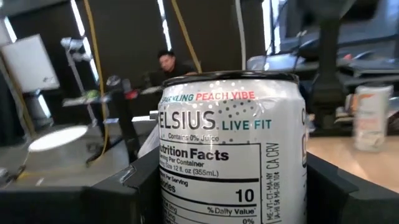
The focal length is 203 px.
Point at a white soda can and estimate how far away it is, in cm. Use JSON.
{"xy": [230, 131], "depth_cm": 6.3}
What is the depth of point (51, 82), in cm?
372.4
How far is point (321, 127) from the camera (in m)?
0.564
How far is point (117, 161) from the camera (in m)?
2.452
